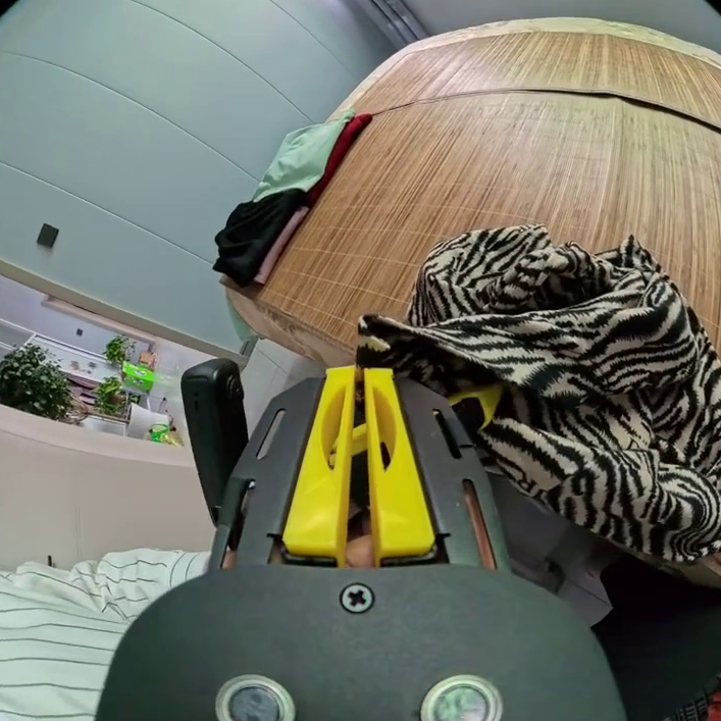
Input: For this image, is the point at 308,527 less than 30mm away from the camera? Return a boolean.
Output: False
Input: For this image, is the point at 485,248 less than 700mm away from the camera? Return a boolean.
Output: True
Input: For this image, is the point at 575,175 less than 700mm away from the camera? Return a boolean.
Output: True
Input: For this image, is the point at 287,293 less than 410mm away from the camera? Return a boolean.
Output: False
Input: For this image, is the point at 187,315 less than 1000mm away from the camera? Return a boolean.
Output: False
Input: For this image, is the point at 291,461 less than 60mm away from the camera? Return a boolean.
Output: False
